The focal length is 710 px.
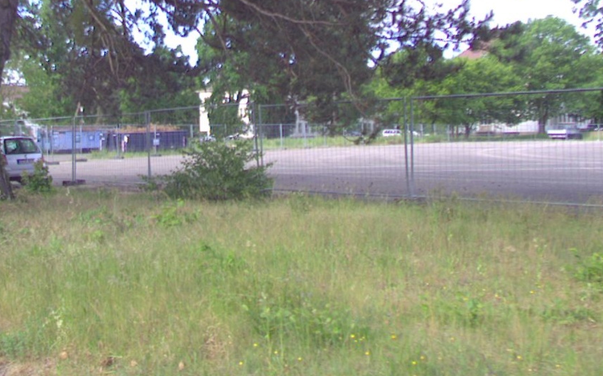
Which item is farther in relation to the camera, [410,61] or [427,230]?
[410,61]

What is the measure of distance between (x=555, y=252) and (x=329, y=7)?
4990 mm

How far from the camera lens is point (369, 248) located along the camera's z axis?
7.45 m

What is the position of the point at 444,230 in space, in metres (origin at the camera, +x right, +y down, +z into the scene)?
(1.57, 0.45, 8.56)

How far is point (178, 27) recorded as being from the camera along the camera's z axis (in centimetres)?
1931

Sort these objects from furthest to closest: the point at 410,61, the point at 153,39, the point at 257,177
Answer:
1. the point at 153,39
2. the point at 257,177
3. the point at 410,61

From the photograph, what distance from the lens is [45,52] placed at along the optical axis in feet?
59.7

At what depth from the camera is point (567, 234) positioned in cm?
830

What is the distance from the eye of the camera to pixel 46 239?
777cm

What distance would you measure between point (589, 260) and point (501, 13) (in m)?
4.48

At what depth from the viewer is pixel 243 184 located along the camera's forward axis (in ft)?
44.9

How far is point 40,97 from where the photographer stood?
51807mm

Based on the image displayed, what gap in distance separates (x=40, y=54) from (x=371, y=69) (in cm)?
1051

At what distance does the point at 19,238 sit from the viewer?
7.86 m

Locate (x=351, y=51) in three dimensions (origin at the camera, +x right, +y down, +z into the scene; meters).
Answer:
(0.76, -2.07, 11.24)

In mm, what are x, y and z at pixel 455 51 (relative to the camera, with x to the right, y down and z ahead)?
(2223, -1971, 10914)

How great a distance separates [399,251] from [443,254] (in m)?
0.41

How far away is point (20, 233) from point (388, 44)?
5.80 m

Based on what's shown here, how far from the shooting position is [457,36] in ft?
34.1

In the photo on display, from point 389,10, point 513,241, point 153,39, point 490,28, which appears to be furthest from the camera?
point 153,39

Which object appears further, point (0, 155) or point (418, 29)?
point (0, 155)

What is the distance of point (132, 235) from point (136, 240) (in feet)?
1.32

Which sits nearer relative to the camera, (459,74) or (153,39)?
(459,74)
